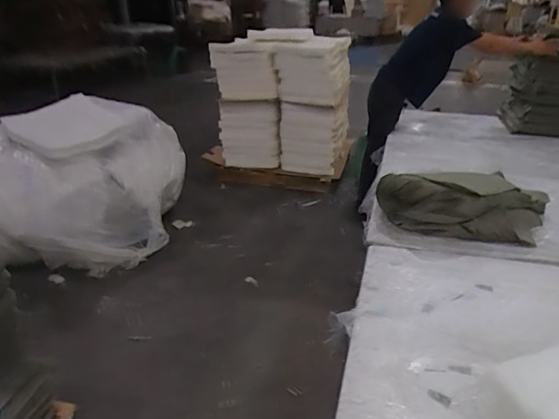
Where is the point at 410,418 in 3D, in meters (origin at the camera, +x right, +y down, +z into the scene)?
(0.273, 0.434, 0.923)

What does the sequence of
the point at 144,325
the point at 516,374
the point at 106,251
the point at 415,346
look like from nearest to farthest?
the point at 516,374 < the point at 415,346 < the point at 144,325 < the point at 106,251

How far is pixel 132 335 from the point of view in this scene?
2.045 m

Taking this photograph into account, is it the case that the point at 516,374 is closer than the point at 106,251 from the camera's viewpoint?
Yes

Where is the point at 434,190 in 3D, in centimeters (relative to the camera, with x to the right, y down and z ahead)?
(54.2, -6.7, 154.7)

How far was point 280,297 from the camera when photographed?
2318 mm

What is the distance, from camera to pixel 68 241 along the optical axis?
7.320ft

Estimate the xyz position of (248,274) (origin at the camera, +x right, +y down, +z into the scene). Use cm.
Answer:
(-16.6, 35.3, 245.1)

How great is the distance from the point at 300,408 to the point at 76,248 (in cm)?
136.9

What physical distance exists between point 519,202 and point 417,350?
760 millimetres

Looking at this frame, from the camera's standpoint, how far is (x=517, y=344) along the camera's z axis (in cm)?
110.7

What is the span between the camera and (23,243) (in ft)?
7.348

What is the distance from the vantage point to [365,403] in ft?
3.154

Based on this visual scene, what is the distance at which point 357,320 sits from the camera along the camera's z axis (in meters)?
1.197

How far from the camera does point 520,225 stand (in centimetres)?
152.1

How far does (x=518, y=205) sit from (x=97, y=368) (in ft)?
5.650

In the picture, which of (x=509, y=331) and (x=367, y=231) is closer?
(x=509, y=331)

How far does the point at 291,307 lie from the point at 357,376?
3.920ft

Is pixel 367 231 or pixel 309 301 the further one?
pixel 309 301

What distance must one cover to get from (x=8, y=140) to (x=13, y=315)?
1.507 m

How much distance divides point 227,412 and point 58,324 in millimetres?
898

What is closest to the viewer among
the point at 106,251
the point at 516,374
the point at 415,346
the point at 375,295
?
the point at 516,374

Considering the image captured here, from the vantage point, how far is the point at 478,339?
1.116 metres
